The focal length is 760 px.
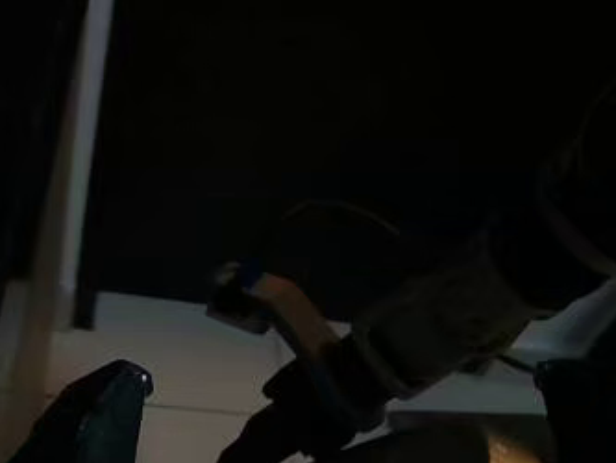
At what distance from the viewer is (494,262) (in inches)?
14.46

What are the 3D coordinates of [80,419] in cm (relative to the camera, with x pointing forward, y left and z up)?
(8.2, 2.6, -2.1)

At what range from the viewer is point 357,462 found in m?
0.376

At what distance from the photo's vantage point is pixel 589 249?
1.115ft

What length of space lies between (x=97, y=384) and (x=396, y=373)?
328mm

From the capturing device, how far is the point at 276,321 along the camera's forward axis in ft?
1.391

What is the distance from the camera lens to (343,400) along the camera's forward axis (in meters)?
0.421

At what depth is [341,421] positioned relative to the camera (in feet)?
1.402

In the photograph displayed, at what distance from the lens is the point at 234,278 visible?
0.445 meters

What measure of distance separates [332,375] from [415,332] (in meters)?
0.056

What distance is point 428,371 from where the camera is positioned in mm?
401

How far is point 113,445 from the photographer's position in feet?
0.307

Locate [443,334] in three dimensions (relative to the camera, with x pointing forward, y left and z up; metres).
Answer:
(0.390, -0.070, -0.053)

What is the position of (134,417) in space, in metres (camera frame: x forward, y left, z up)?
(0.108, 0.026, -0.027)
